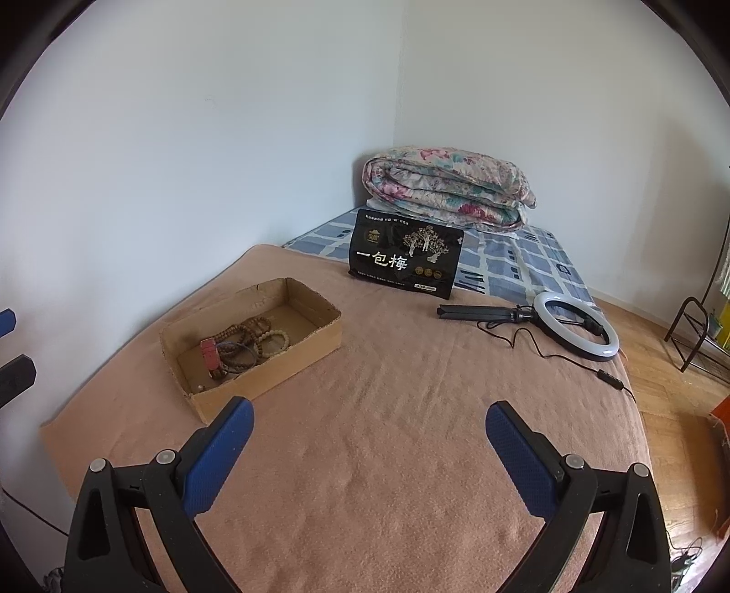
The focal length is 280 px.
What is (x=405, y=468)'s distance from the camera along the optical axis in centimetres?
28.8

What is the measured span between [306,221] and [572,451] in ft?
3.198

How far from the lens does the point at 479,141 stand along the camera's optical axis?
1245 millimetres

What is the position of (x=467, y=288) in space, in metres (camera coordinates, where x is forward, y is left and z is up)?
(0.672, -0.252, 0.072)

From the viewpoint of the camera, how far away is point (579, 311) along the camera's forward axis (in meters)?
0.593

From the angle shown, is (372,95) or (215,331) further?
(372,95)

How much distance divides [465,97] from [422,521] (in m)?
1.752

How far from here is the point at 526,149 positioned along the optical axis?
1162 mm

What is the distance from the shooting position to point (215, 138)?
46.8 centimetres

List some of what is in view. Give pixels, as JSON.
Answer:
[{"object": "ring light", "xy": [576, 326]}, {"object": "dark bangle", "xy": [241, 357]}]

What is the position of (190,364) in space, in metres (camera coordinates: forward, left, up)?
(0.379, 0.280, -0.076)

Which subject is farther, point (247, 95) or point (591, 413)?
point (247, 95)

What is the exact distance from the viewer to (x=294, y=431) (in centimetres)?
32.0

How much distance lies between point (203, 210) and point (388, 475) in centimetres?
62.6

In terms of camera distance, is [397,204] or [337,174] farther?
[397,204]

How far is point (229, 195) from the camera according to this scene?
581 millimetres

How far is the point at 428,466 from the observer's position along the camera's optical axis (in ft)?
0.949

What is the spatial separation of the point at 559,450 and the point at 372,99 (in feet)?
4.744
